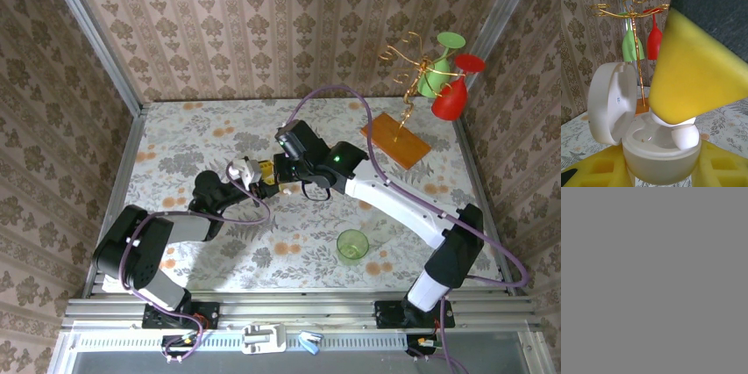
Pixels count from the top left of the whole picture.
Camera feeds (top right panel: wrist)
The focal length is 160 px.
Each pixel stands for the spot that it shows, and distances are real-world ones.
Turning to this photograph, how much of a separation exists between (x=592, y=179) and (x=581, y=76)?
1.965 feet

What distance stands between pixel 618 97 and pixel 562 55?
0.535 metres

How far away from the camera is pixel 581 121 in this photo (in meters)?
0.535

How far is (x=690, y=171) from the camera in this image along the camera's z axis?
6.9 centimetres

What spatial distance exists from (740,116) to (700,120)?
0.131 m

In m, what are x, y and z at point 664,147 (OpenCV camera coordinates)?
(0.004, 0.023, 0.065)

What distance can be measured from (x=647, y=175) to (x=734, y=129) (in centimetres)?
43.2

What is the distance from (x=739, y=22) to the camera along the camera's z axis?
0.121 ft

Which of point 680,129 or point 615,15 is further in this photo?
point 615,15

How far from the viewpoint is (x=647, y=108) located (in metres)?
0.549

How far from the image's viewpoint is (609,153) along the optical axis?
73mm

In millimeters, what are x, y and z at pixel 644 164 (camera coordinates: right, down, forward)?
(-4, 29, 63)

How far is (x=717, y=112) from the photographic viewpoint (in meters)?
0.516

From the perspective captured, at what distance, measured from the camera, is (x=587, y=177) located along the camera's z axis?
0.057 metres

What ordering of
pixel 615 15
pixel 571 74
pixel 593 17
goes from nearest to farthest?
pixel 615 15, pixel 571 74, pixel 593 17

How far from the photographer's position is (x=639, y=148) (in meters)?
0.064

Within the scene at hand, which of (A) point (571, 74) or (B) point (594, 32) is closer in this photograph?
(A) point (571, 74)
